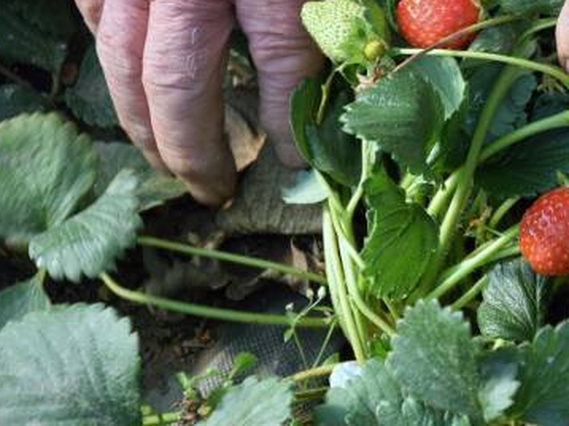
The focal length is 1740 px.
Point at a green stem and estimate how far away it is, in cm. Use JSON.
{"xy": [468, 175], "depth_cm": 57.9}
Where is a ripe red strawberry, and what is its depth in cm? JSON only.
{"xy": [558, 232], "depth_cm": 55.5}
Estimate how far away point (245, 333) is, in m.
0.660
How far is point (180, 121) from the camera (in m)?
0.621
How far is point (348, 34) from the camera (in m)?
0.559
